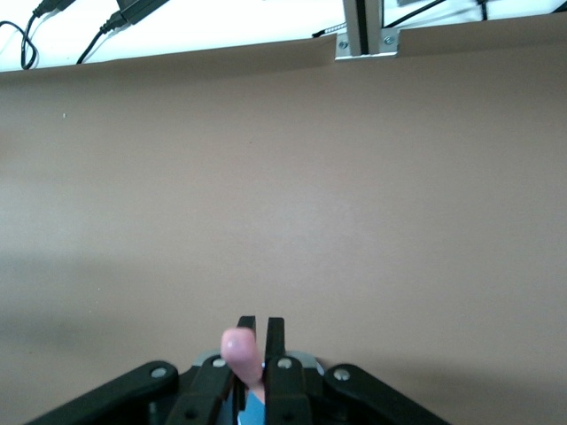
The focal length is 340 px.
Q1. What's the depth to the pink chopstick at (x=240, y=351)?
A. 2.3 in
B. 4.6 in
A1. B.

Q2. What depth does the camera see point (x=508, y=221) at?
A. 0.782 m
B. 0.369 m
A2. B.

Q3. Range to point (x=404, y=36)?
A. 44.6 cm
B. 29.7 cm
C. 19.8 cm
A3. A.

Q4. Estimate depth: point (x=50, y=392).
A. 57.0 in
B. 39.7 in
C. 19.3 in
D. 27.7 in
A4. C.

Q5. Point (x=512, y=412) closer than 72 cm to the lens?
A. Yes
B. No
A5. A.

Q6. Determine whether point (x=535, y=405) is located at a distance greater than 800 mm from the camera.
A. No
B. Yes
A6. A.

